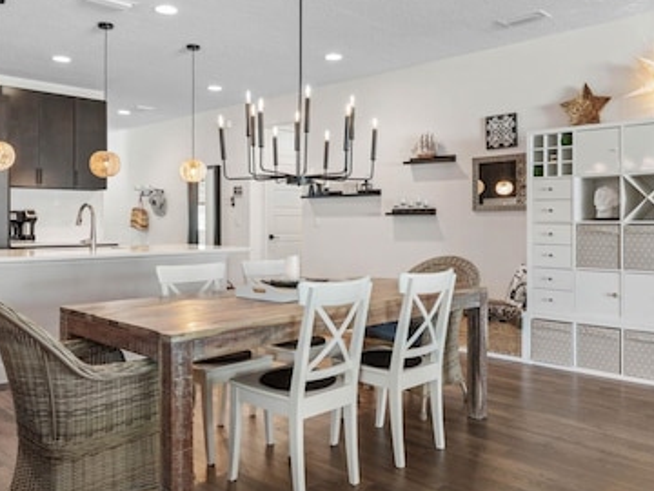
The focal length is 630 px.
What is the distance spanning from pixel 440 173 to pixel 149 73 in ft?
10.3

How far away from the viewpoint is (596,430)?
346 cm

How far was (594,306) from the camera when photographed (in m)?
4.59

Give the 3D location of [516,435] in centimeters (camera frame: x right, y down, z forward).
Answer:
(101, 100, 338)

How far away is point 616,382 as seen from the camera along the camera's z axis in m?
4.40

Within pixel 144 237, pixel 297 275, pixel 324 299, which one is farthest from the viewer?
pixel 144 237

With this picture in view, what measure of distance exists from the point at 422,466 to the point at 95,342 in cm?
160

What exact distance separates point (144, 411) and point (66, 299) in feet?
8.85

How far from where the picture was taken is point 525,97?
5291 millimetres

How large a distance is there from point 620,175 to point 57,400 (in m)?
3.90

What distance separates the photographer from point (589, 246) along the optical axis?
4623mm

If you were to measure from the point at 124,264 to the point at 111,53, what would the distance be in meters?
1.99

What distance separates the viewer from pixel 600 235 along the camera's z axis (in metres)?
4.56

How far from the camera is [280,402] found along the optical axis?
2.58 meters

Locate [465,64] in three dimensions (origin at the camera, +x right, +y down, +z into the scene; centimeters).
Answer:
(127, -166, 568)

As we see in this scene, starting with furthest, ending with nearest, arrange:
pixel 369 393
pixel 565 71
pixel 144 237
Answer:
pixel 144 237
pixel 565 71
pixel 369 393

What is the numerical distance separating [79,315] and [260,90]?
4.84 meters

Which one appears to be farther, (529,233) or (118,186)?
(118,186)

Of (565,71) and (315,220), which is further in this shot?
(315,220)

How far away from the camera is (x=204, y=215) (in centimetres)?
875

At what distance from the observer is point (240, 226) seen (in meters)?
8.08

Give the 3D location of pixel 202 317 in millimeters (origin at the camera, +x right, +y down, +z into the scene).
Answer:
(-518, 295, 2618)

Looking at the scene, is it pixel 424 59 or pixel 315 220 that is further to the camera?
pixel 315 220
